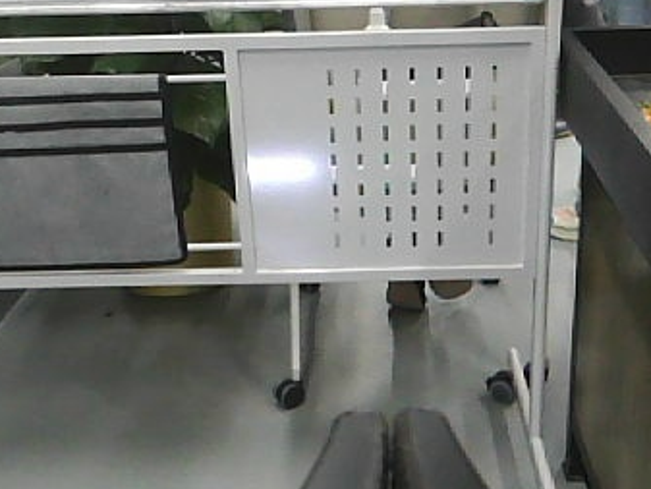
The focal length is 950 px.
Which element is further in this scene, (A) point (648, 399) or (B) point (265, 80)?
(B) point (265, 80)

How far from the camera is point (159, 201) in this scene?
1444 mm

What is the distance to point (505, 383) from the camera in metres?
1.845

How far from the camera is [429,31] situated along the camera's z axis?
1.325m

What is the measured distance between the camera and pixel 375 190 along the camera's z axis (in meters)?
1.433

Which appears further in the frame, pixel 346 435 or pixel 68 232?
pixel 68 232

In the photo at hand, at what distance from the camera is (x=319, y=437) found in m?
1.776

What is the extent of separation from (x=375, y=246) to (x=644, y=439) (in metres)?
0.514

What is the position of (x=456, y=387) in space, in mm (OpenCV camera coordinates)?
(262, 288, 1906)

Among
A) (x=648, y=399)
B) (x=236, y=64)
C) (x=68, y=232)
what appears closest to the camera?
(x=648, y=399)

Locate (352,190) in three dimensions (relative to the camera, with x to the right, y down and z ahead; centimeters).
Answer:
(4.0, -8.1, 143.6)

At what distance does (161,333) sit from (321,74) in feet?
3.337

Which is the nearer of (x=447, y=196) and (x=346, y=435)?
(x=346, y=435)

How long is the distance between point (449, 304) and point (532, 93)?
96.3 centimetres

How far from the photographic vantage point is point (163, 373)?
6.664ft

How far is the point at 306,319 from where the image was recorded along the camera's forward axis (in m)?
2.219

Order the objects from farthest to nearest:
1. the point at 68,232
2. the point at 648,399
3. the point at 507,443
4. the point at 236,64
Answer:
the point at 507,443, the point at 68,232, the point at 236,64, the point at 648,399

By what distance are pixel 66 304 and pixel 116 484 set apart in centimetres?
78.1

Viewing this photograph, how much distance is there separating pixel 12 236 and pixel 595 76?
890mm

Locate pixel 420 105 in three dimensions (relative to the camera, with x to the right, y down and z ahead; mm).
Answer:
(136, -201, 1376)

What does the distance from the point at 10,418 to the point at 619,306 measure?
4.040 ft

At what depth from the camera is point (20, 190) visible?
4.761ft

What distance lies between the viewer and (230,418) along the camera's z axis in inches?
73.19
